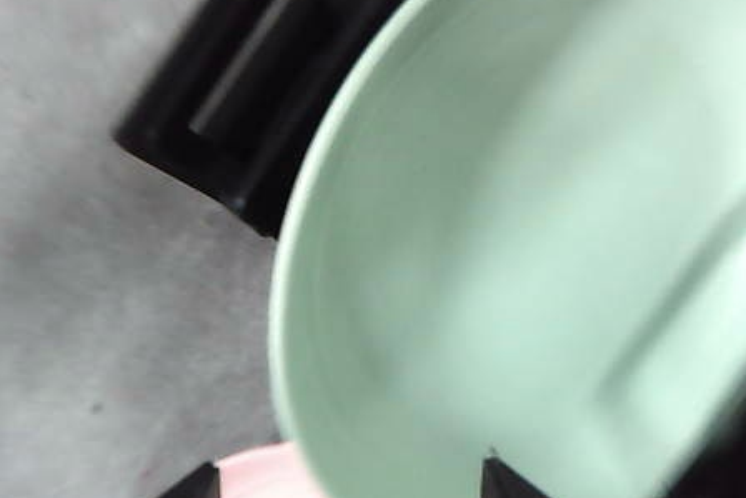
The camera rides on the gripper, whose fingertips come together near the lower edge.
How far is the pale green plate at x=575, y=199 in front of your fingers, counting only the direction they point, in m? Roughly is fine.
0.12 m.
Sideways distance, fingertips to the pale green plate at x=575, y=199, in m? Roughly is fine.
Right: 0.07 m.
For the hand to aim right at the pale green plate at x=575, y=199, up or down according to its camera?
Up.
